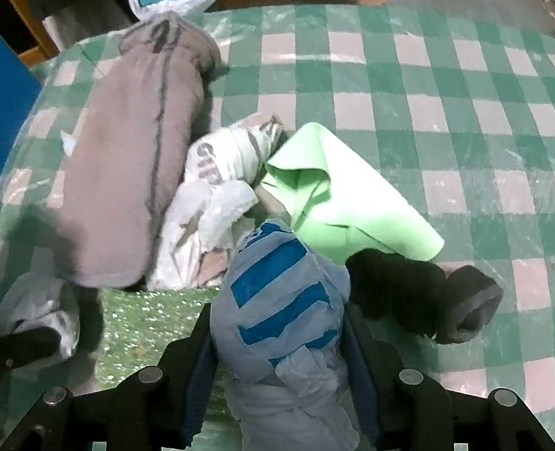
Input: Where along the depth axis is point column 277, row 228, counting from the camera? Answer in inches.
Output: Roughly 4.1 inches.
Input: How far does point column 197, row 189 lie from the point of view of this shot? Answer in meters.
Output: About 0.180 meters.
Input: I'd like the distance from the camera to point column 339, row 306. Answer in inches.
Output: Close to 4.1 inches.
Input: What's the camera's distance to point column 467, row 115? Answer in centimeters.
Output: About 22.0 centimeters.
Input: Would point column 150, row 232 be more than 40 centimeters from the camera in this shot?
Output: No.
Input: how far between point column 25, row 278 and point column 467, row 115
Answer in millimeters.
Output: It's about 335 millimeters.
